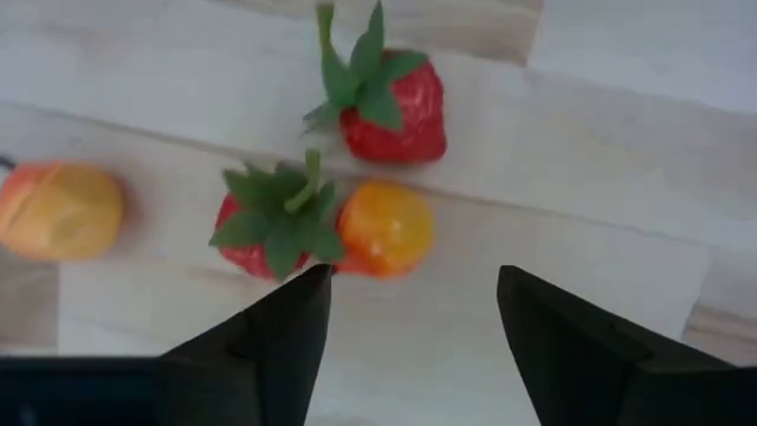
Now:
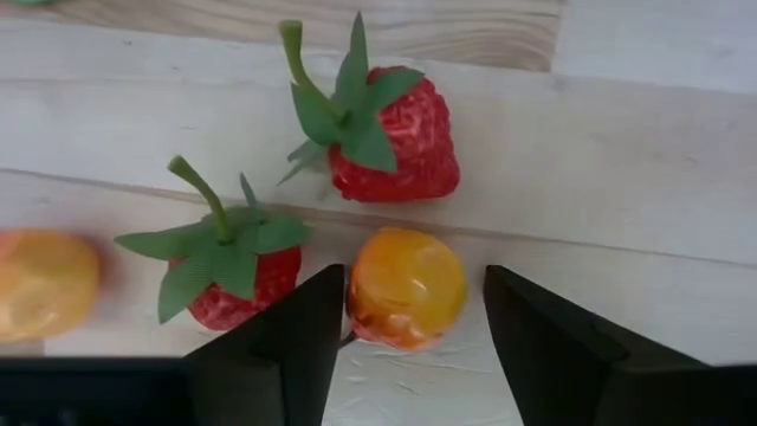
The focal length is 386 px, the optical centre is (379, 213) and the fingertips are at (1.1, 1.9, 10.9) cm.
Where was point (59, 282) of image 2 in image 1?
[95, 209]
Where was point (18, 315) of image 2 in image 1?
[55, 234]
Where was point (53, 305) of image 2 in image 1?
[87, 230]
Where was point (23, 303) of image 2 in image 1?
[61, 224]
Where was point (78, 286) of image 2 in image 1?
[109, 216]
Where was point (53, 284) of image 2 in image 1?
[90, 210]
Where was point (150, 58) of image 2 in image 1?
[187, 21]
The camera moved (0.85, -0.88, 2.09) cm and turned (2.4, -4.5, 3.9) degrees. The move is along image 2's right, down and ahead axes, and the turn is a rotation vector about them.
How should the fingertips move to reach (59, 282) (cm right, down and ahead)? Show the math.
Match in image 1: (95, 209)
Lens distortion: small
With the camera's turn undone = (95, 209) rotated by (-2.4, 4.5, -3.9) degrees = (140, 242)
Parallax in x = 140 - 59 = 81 px
Pixels from centre = 140 - 379 = -239 px
Depth = (focal length · move right - pixels from centre · move ahead) / parallax = (386 · 0.85 - (-239) · 2.09) / 81 = (328.1 - (-499.51)) / 81 = 827.61 / 81 = 10.2 cm
Right of the camera = (x - centre x) · depth / focal length = (59 - 379) · 10.2 / 386 = -8.5 cm
Down from the camera = (y - centre y) · depth / focal length = (282 - 213) · 10.2 / 386 = 1.8 cm
From the fingertips = (right, down, depth) - fingertips = (-8.5, 1.8, 10.2) - (1.1, 1.9, 10.9) = (-9.6, -0.1, -0.7) cm
Between the fingers? no
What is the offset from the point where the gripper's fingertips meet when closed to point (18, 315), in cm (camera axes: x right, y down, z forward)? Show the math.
Match in image 1: (55, 234)
Lens distortion: small
With the camera's turn undone = (55, 234) rotated by (-2.4, 4.5, -3.9) degrees = (105, 268)
Parallax in x = 105 - 18 = 87 px
Pixels from centre = 105 - 379 = -274 px
Depth = (focal length · move right - pixels from centre · move ahead) / parallax = (386 · 0.85 - (-274) · 2.09) / 87 = (328.1 - (-572.66)) / 87 = 900.76 / 87 = 10.4 cm
Right of the camera = (x - centre x) · depth / focal length = (18 - 379) · 10.4 / 386 = -9.7 cm
Down from the camera = (y - centre y) · depth / focal length = (315 - 213) · 10.4 / 386 = 2.7 cm
From the fingertips = (right, down, depth) - fingertips = (-9.7, 2.7, 10.4) - (1.1, 1.9, 10.9) = (-10.8, 0.8, -0.5) cm
Between the fingers? no
